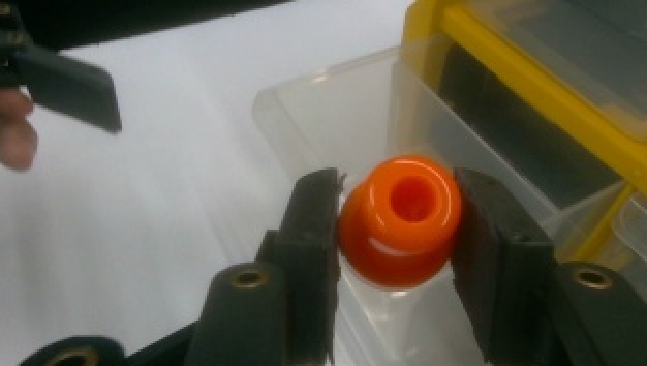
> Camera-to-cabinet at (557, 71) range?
183 millimetres
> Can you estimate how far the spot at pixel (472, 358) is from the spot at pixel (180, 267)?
167 millimetres
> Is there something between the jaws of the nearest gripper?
Yes, the jaws are closed around an object.
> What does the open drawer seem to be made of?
Clear plastic
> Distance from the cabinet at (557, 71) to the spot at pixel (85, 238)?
271 millimetres
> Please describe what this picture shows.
A dark gripper holds a shiny, rounded orange object over an open clear drawer of a yellow-framed unit on a white surface, with part of another dark gripper and a fingertip at the left.
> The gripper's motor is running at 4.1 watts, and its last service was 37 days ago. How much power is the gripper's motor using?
4.1 watts
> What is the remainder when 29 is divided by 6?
The remainder is 5.
